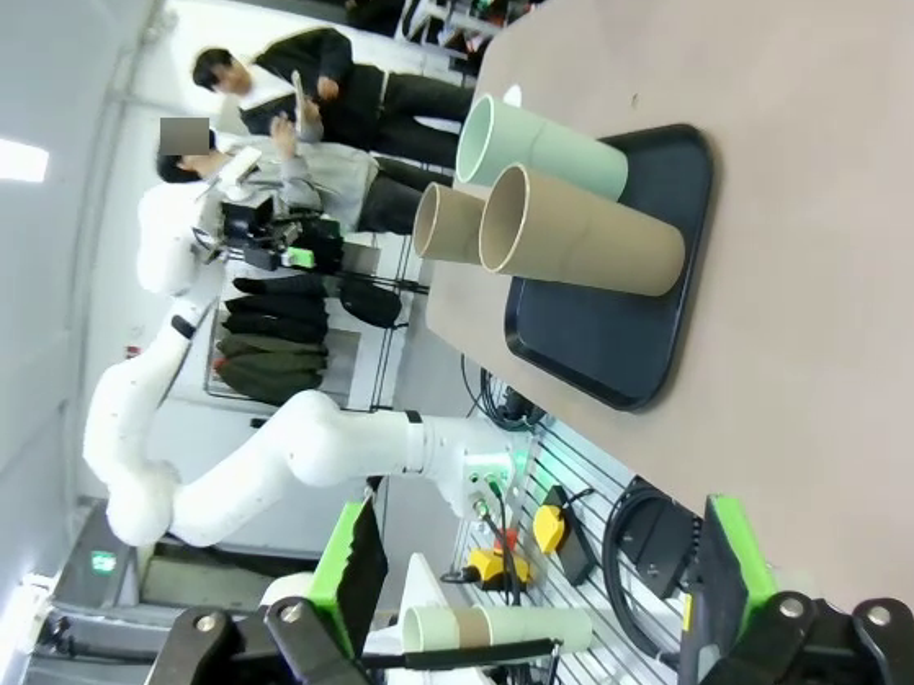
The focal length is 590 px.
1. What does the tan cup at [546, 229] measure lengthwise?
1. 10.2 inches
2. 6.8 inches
2
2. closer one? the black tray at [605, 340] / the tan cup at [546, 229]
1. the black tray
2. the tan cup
2
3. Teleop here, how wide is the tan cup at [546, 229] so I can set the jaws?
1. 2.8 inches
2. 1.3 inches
1
